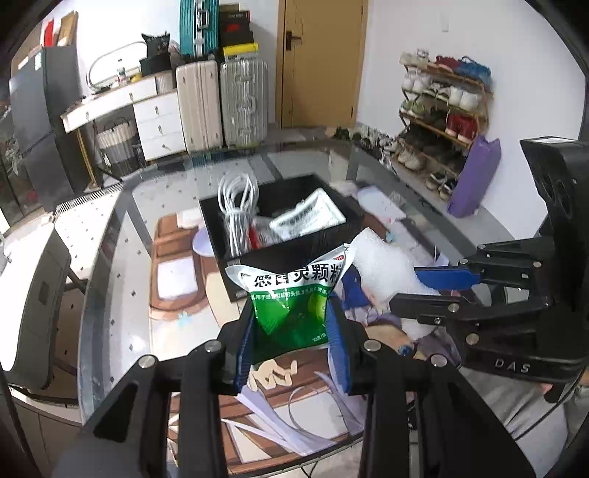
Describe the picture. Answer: Black gripper arms with blue tips work over a glass table holding an open box of items, in a room with suitcases, a white desk, a wooden door and a rack of shoes.
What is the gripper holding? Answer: A green and white printed packet.
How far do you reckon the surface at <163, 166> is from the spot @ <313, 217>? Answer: Roughly 50.9 centimeters.
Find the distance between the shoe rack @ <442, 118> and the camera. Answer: Roughly 112.0 centimeters.
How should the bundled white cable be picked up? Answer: Grip it around the middle of the bundle so that the loops stay together.
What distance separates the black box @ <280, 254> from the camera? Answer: Roughly 23.5 centimeters.
